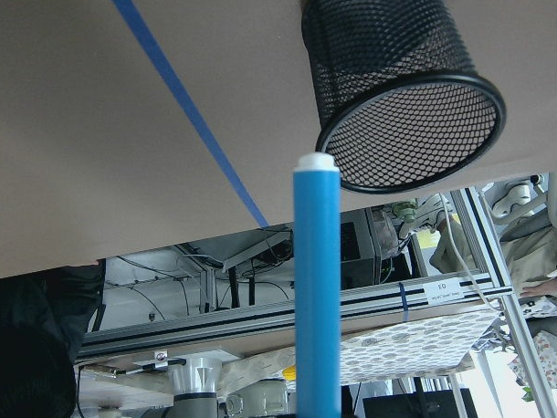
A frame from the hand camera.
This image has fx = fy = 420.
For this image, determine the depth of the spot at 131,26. 9.6 in
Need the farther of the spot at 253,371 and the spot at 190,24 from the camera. the spot at 253,371
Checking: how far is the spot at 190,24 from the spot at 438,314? 38.0 in
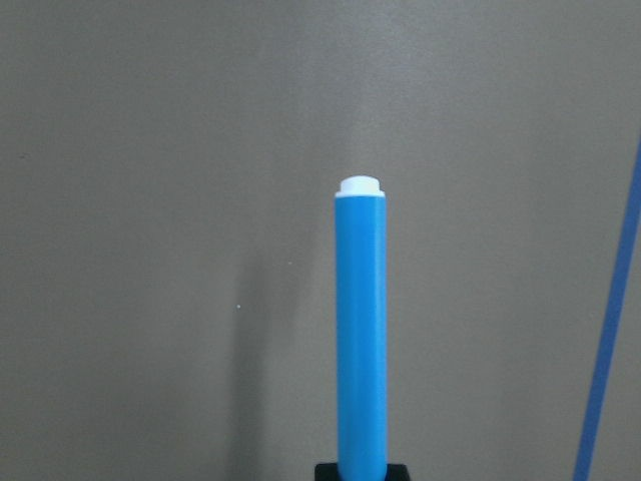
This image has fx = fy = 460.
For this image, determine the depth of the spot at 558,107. 10.1 in
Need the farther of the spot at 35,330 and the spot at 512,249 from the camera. the spot at 512,249
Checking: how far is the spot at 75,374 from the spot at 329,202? 6.0 in
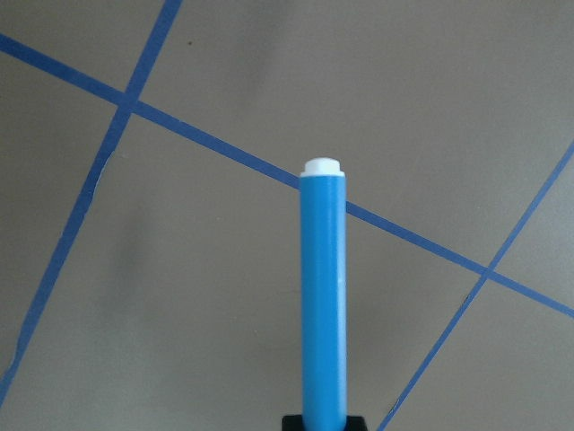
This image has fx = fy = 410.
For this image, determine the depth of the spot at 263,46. 12.0 in
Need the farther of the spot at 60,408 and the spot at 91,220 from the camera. the spot at 60,408
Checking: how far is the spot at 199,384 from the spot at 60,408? 4.8 in
